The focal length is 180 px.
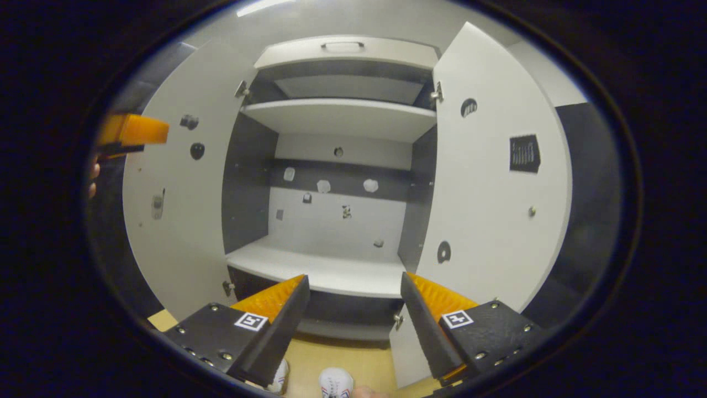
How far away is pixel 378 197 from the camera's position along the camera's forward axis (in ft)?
1.934

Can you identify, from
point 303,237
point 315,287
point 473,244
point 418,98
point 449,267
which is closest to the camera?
point 473,244

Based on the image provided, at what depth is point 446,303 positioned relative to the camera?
86 mm

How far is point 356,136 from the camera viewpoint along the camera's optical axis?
57.3cm

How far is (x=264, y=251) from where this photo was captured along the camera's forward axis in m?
0.469

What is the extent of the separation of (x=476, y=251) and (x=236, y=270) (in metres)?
0.550

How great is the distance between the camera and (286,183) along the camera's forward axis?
60.4 cm

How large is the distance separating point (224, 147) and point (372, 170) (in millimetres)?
458

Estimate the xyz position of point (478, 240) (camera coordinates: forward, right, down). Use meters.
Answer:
(0.168, 0.146, 0.049)

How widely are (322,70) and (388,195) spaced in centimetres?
50.4

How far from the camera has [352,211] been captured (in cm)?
59.7

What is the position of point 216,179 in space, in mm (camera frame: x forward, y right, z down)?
(311, -317, -61)

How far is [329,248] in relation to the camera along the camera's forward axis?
1.992 ft

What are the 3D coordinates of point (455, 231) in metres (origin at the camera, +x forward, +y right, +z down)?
(0.225, 0.146, 0.047)

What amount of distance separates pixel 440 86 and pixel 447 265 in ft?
1.313

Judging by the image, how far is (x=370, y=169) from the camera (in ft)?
1.923

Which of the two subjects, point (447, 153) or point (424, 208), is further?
point (424, 208)

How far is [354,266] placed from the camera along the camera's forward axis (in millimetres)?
469

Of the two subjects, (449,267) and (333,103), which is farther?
(333,103)

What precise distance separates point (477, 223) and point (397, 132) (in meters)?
0.409

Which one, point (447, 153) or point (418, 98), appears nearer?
point (447, 153)

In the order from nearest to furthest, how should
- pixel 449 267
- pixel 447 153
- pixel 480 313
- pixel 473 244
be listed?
1. pixel 480 313
2. pixel 473 244
3. pixel 449 267
4. pixel 447 153

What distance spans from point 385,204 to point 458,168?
36.6cm
